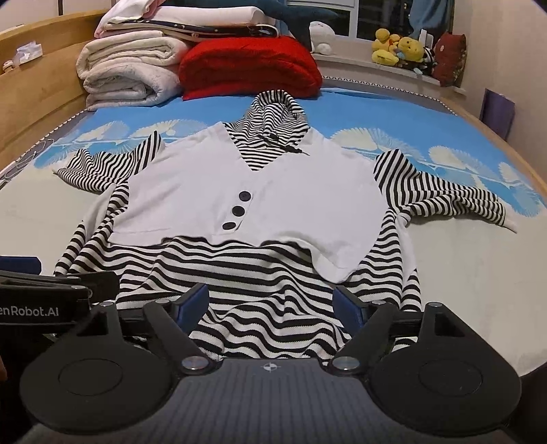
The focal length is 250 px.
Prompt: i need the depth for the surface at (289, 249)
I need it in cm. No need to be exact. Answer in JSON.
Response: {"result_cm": 33}

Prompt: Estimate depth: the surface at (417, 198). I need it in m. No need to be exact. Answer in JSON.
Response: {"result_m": 0.43}

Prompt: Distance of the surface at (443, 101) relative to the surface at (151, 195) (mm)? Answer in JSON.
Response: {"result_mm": 1624}

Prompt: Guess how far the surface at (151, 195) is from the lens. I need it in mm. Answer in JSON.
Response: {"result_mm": 428}

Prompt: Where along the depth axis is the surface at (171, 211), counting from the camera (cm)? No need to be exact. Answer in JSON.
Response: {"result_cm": 40}

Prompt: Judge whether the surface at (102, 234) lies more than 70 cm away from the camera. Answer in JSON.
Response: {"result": false}

